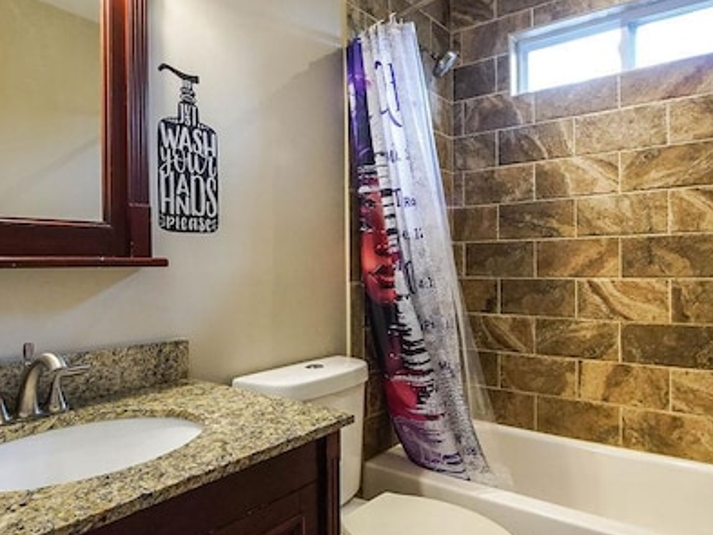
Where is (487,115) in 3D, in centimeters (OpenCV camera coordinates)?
(62, -72, 245)

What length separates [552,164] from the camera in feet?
7.40

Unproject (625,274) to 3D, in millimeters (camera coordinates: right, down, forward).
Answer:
(1091, 29, 2096)

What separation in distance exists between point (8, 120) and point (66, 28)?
0.27 m

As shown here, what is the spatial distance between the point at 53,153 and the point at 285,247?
75 cm

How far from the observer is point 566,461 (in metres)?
2.17

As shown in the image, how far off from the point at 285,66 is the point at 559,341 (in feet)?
5.23

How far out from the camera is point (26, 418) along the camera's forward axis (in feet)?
3.52

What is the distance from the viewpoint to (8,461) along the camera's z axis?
0.99 m

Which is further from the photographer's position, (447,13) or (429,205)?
(447,13)

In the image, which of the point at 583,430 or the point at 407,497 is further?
the point at 583,430

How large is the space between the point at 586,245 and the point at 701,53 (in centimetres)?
82

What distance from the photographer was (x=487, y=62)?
2444 millimetres

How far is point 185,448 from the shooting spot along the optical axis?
91cm

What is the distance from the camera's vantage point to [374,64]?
1.85 metres

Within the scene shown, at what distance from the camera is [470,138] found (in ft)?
8.20

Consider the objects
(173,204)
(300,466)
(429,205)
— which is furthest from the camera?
(429,205)

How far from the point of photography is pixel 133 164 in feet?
4.29

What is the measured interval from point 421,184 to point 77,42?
3.63ft

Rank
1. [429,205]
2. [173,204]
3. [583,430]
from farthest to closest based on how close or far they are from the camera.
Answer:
[583,430] > [429,205] > [173,204]

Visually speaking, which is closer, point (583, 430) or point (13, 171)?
point (13, 171)

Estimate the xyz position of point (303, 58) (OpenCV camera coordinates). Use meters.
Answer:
(-0.18, -0.73, 1.81)

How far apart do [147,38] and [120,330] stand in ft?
2.49
